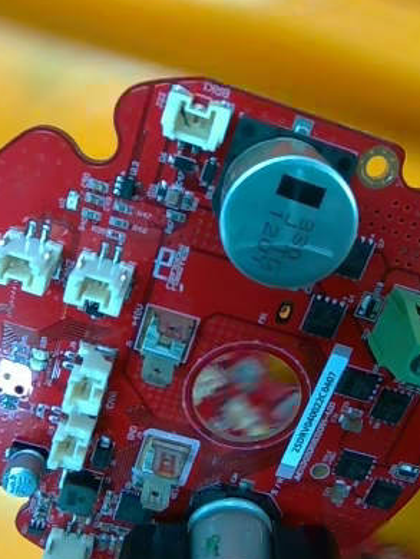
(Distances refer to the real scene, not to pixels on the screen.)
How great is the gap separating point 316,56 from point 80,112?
0.078 metres

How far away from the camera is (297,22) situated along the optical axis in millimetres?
173

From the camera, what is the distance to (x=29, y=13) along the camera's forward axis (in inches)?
7.01

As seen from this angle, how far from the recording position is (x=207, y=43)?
0.581 feet

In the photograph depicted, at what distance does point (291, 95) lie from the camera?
0.589ft

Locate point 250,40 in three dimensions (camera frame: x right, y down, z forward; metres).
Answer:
(0.013, -0.075, 0.176)

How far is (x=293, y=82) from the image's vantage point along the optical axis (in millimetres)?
178

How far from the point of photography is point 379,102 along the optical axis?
178 millimetres

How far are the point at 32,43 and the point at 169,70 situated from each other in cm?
4.5

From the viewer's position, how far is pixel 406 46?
17.3cm

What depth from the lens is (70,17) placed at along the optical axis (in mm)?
177

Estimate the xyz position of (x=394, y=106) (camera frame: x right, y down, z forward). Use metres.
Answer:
(0.059, -0.055, 0.178)

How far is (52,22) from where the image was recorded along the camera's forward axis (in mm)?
178

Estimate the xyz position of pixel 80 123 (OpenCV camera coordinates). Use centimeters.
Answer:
(-4.3, -5.1, 18.8)
